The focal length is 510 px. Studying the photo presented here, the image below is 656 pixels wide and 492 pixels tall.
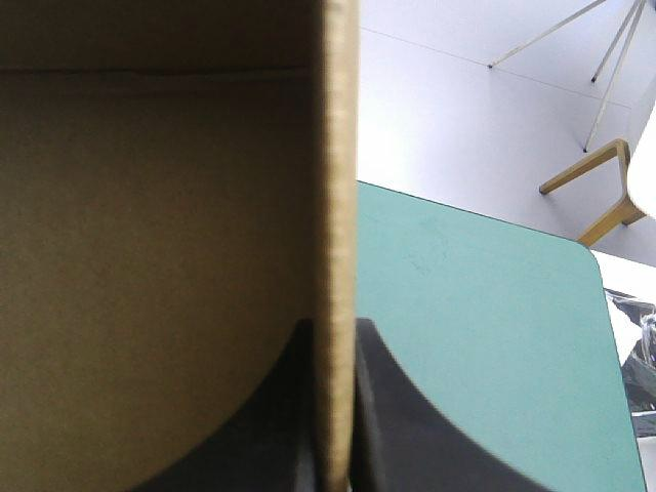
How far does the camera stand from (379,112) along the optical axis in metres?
2.123

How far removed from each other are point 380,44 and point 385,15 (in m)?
0.253

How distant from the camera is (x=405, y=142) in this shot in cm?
205.1

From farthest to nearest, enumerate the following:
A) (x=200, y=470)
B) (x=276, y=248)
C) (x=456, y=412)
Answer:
(x=456, y=412) > (x=276, y=248) > (x=200, y=470)

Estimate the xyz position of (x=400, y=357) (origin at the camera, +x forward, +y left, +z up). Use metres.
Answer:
(0.507, -0.073, -0.135)

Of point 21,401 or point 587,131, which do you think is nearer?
point 21,401

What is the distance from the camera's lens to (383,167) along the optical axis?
1.933m

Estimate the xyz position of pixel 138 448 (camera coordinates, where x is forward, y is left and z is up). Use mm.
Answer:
(173, 64, -77)

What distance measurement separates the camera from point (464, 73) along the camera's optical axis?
7.992 feet

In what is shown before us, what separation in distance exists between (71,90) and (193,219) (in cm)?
6.1

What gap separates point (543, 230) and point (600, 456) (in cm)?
153.8

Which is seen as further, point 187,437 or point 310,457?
point 187,437

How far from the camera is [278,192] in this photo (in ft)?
0.561

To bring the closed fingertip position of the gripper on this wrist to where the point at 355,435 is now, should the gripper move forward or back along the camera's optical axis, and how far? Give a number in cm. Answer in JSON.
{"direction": "back", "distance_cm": 4.0}

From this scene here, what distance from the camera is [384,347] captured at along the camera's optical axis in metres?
0.103

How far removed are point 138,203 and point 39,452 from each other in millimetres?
92

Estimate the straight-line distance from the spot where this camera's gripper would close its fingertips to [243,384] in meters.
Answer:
0.062

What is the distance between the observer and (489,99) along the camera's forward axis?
7.725 feet

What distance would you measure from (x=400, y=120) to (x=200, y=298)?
2.033 meters

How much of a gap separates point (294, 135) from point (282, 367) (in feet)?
0.313

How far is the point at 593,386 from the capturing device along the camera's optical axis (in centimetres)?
54.4

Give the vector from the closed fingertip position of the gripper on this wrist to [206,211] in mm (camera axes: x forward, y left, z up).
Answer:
(49, 42, 36)

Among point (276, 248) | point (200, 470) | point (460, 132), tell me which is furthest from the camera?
point (460, 132)

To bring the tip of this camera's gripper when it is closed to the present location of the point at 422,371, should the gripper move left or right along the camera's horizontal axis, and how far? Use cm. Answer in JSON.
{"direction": "right", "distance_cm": 9.4}

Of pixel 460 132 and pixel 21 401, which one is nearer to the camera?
pixel 21 401

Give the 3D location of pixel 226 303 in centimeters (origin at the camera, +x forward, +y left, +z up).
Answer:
(17.1, 3.4, -2.8)

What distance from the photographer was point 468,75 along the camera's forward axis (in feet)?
7.985
